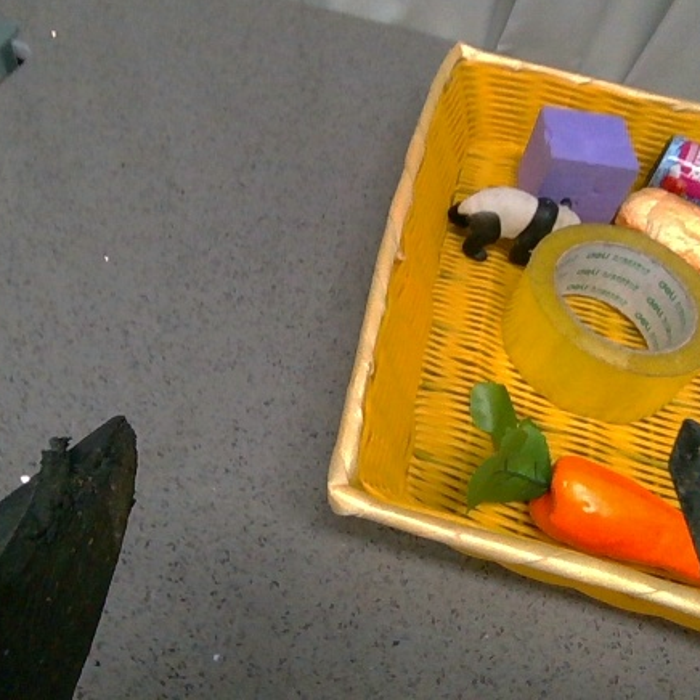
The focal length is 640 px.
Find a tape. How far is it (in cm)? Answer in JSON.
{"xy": [604, 379], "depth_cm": 33.6}
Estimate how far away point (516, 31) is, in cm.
59.1
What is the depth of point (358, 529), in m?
0.313
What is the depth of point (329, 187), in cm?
46.5
